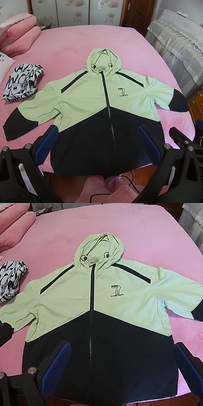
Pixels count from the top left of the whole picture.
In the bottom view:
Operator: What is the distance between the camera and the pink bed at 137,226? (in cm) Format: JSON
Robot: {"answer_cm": 87.5}
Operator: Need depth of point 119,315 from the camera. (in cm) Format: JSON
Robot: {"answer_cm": 48.0}
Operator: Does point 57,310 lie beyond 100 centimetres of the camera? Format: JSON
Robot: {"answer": false}
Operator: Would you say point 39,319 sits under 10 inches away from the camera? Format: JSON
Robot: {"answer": false}
